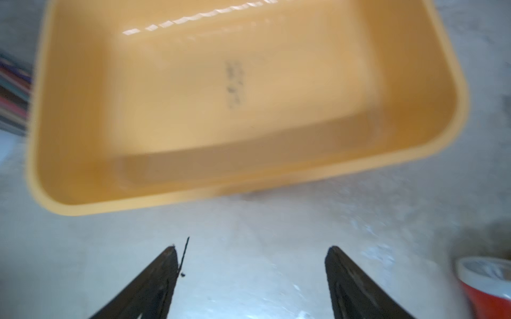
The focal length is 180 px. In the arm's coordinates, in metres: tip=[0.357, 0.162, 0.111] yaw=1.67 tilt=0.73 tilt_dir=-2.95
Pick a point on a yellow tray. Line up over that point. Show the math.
Yellow tray: at (192, 99)
Where the gripper would land: (260, 234)
Gap right in the image ≈ -0.086 m
Gap up in the image ≈ 0.151 m
Image right, in the arm's axes = (cos(yaw), sin(yaw)) = (cos(1.67), sin(1.67)) = (-0.099, 0.995)
Image up, in the arm's axes = (-sin(yaw), cos(yaw)) = (-0.995, -0.099)
Move = gap right * image right + gap up * image up = -0.086 * (-0.099, 0.995) + 0.151 * (-0.995, -0.099) = (-0.142, -0.101) m
New position = tip + move = (0.357, 0.162) + (-0.142, -0.101) = (0.215, 0.061) m
Length of the move = sqrt((-0.142)^2 + (-0.101)^2) = 0.174 m
Lined up before moving (within 0.02 m)? 0.174 >= 0.02, so no
